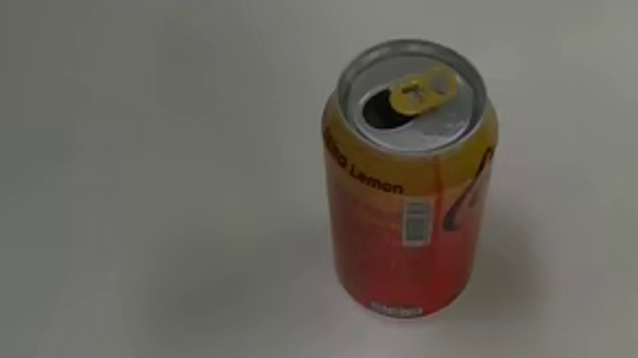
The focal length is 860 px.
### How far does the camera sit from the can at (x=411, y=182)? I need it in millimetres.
The can at (x=411, y=182) is at a depth of 301 millimetres.

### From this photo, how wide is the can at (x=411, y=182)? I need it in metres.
Measured across, the can at (x=411, y=182) comes to 0.060 metres.

